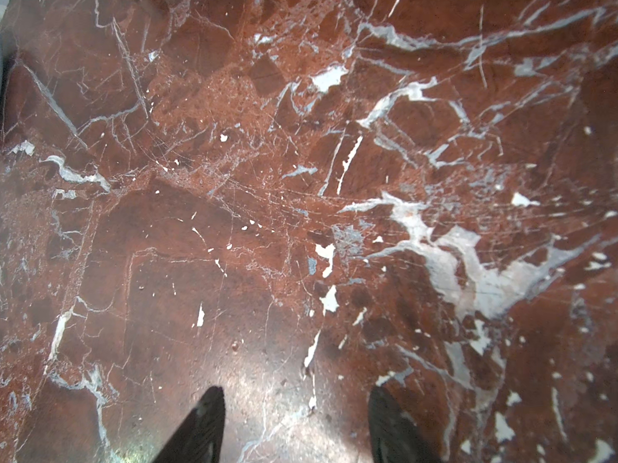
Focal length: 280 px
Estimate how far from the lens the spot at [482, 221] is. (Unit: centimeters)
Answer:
13.2
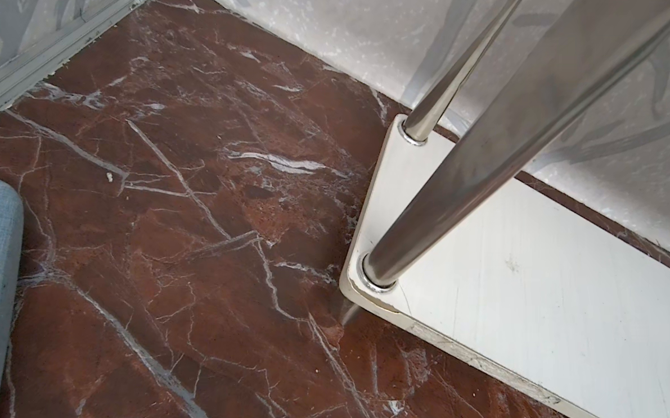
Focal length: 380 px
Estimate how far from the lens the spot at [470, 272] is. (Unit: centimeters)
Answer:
29.9
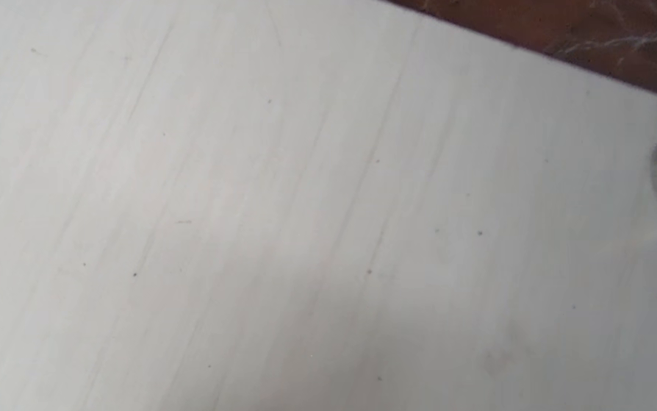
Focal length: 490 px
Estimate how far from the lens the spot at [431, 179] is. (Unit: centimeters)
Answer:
15.5
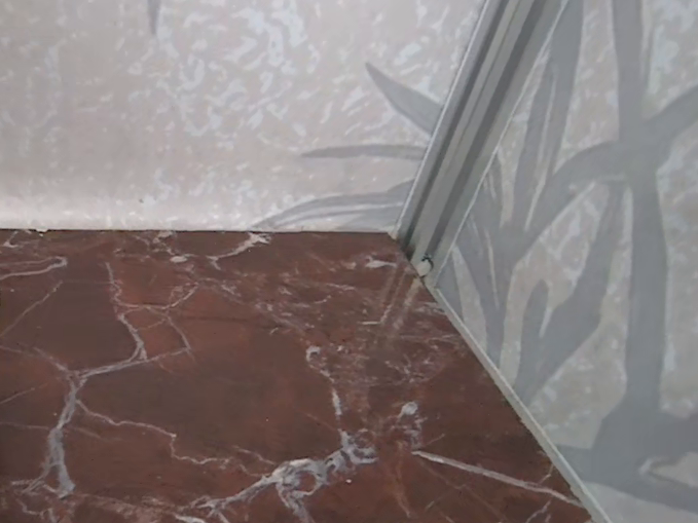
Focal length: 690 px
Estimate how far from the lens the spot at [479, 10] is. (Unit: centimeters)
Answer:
56.8
